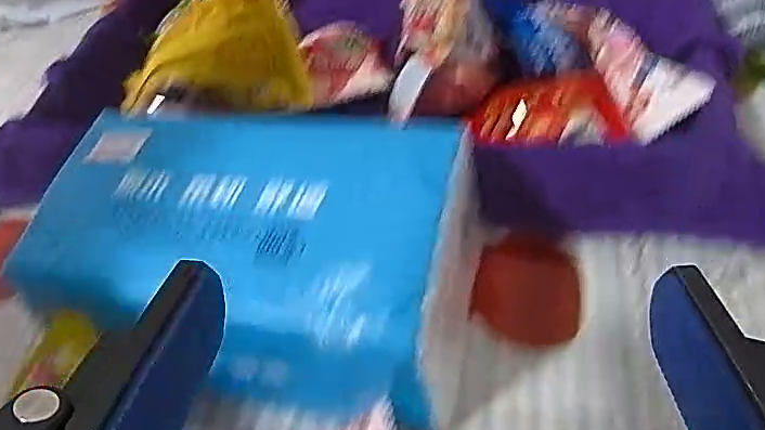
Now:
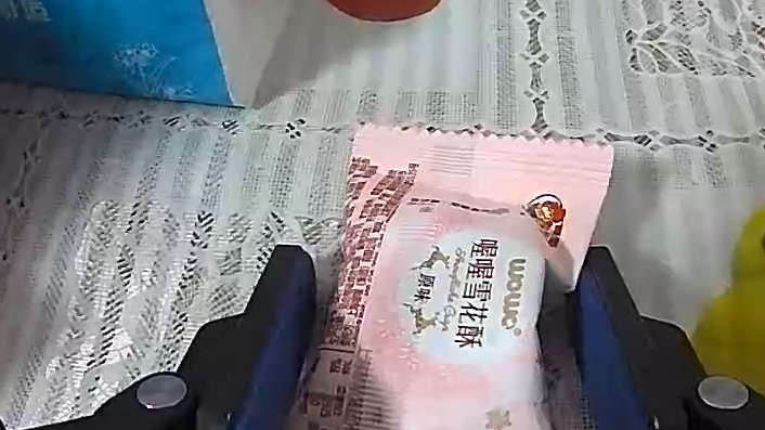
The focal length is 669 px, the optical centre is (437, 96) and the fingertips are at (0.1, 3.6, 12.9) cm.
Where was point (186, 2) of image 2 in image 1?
[411, 383]
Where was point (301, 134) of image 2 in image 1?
out of view
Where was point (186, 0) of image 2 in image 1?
[412, 382]
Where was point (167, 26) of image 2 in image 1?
[394, 395]
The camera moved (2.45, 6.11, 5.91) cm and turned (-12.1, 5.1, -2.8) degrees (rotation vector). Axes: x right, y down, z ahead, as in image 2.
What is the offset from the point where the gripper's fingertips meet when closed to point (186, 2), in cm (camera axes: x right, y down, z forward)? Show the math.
In image 1: (411, 383)
Lens distortion: too large to triangulate
Depth ≈ 12.8 cm
Right of the camera ≈ -5.1 cm
Down from the camera ≈ -1.9 cm
From the fingertips = (right, down, depth) - fingertips = (-5.1, -1.9, 12.8) - (0.1, 3.6, 12.9) = (-5.2, -5.5, -0.1) cm
Between the fingers? no
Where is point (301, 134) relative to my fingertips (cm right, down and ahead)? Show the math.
In image 1: out of view, so can't triangulate
Depth ≈ 14.8 cm
Right of the camera = (x - centre x) × depth / focal length = (301 - 437) × 14.8 / 669 = -3.0 cm
Down from the camera = (y - centre y) × depth / focal length = (134 - 96) × 14.8 / 669 = 0.8 cm
From the fingertips = (right, down, depth) - fingertips = (-3.0, 0.8, 14.8) - (0.1, 3.6, 12.9) = (-3.1, -2.8, 1.9) cm
Between the fingers? no
